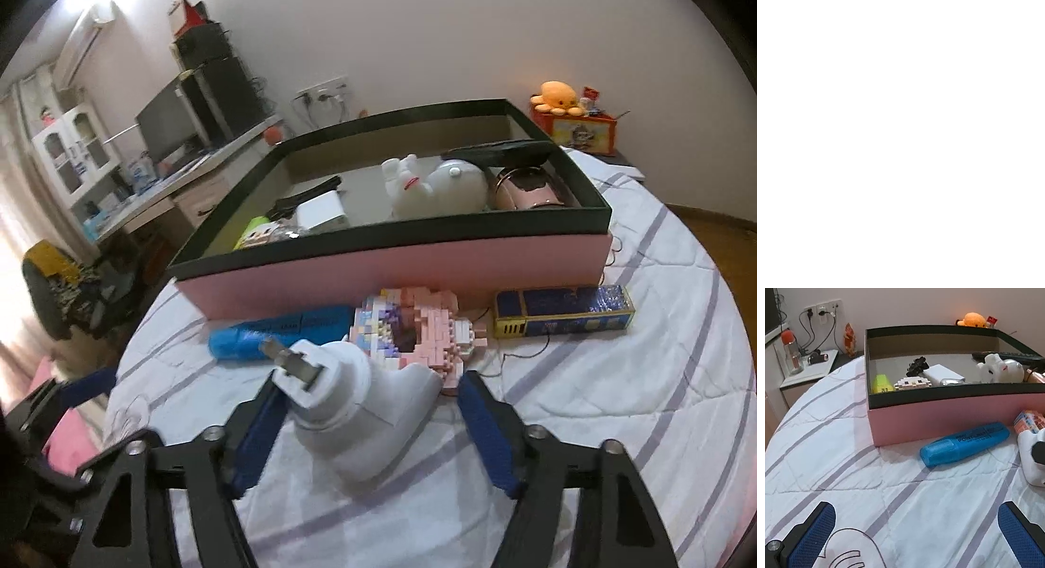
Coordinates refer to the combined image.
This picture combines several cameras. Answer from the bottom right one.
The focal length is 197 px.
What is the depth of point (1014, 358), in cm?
25.8
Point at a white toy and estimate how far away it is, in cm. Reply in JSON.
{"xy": [999, 369], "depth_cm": 22.8}
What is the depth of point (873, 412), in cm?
16.3
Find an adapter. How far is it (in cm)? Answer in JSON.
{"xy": [1038, 470], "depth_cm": 15.0}
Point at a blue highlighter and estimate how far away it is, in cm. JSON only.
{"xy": [964, 444], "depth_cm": 17.8}
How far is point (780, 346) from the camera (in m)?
0.79
